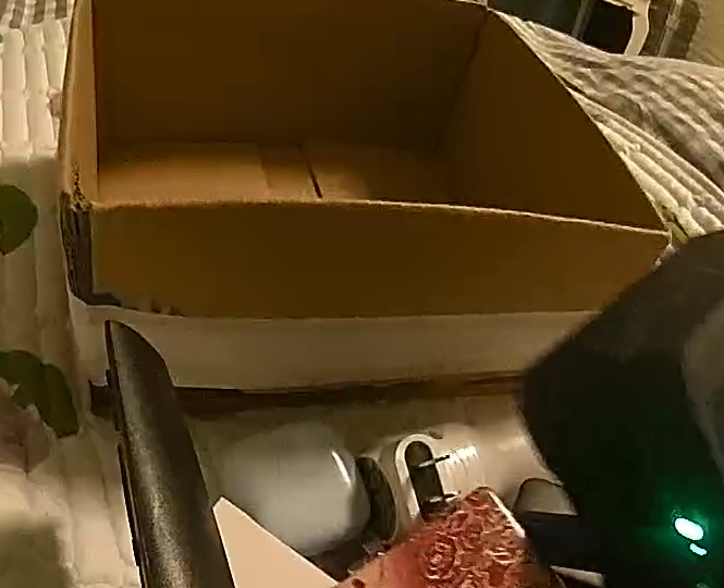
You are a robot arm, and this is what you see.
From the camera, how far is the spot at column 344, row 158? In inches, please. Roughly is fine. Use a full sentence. Relative to the camera, the spot at column 344, row 158 sits at a depth of 15 inches.
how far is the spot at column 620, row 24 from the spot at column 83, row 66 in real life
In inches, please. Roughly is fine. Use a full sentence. The real-world distance between the spot at column 83, row 66 and the spot at column 620, row 24 is approximately 101 inches.
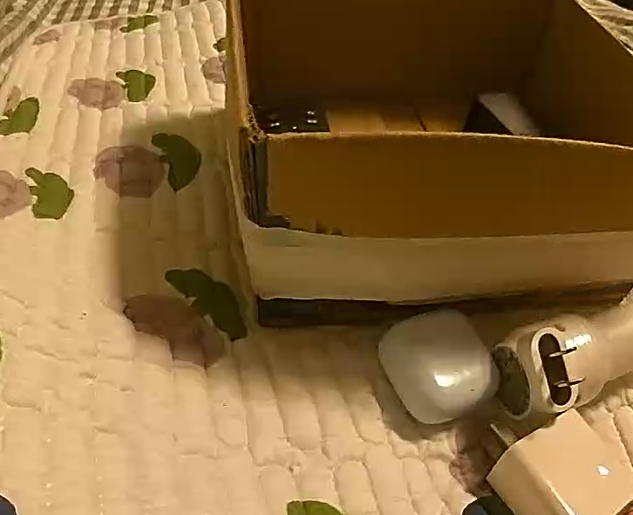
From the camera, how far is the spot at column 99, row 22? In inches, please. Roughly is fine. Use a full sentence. Relative to the camera, the spot at column 99, row 22 sits at a depth of 17 inches.
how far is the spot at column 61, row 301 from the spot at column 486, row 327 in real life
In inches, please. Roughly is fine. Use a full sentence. The real-world distance between the spot at column 486, row 327 and the spot at column 61, row 301 is approximately 7 inches.
